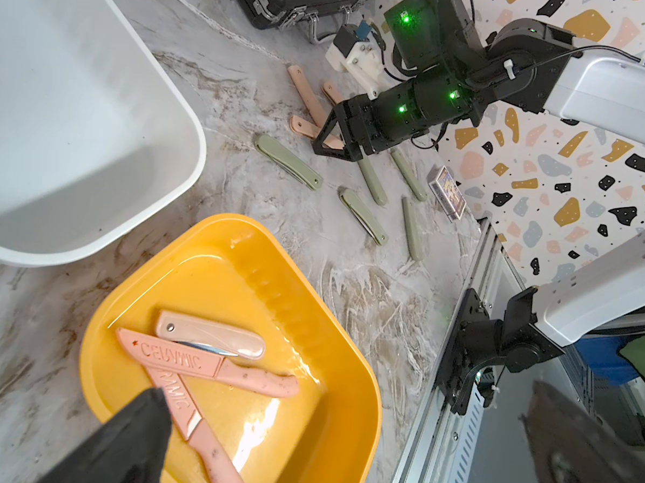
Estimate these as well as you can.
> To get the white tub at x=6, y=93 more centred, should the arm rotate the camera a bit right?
no
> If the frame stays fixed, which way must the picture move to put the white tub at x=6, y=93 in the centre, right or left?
right
